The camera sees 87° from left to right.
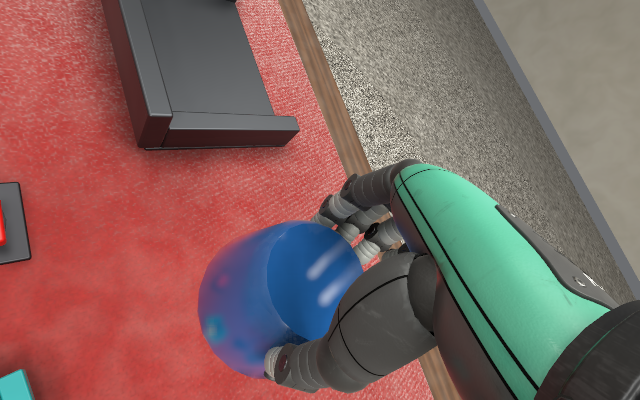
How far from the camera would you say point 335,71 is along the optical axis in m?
2.341

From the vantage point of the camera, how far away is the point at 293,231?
184 mm

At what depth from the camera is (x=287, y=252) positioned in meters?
0.176

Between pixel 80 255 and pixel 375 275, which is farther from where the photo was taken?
pixel 80 255

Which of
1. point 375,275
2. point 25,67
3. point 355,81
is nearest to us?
point 375,275

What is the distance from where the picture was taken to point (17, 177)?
37.5cm

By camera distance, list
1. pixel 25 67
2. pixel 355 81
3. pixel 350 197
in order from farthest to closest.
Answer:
pixel 355 81
pixel 25 67
pixel 350 197

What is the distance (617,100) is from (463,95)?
2782 mm

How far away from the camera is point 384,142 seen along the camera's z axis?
235.4 centimetres

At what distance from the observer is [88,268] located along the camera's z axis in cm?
38.0

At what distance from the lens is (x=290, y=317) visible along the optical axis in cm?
16.2

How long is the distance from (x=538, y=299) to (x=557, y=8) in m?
6.635

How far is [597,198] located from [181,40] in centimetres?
608.4

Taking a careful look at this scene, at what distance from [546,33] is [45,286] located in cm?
658.1

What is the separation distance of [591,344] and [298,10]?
36.56 inches

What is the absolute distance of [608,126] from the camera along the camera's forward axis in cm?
469.5

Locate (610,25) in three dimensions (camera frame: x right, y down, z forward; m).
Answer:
(3.943, -2.369, 4.548)

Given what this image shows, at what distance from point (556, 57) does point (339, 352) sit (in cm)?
646.0

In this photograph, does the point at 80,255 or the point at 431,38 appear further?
the point at 431,38

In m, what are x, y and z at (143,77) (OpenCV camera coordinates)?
(-0.218, -0.151, 0.414)

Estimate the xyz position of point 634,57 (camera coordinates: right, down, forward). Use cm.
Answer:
(414.2, -187.7, 441.3)

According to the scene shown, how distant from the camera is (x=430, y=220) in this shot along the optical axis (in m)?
0.103
